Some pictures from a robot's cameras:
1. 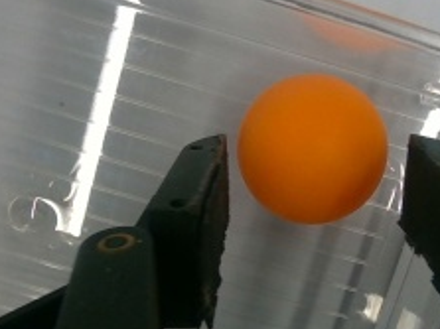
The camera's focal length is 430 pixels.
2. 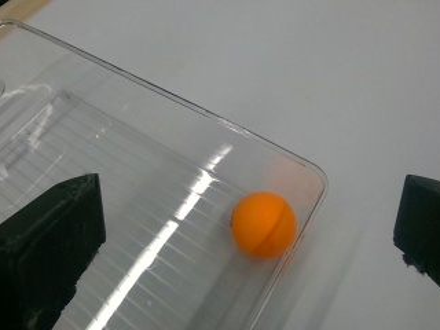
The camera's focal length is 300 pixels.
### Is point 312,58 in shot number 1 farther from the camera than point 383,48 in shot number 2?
no

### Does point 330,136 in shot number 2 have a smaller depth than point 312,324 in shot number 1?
no

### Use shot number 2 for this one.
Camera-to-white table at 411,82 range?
26.2 cm

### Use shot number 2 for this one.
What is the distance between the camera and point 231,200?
22.3 cm

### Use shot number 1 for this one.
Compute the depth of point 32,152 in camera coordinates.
15.7 cm

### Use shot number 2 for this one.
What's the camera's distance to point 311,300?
18.9 cm

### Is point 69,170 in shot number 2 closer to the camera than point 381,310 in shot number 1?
no

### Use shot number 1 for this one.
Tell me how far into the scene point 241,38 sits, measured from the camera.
13.8 cm

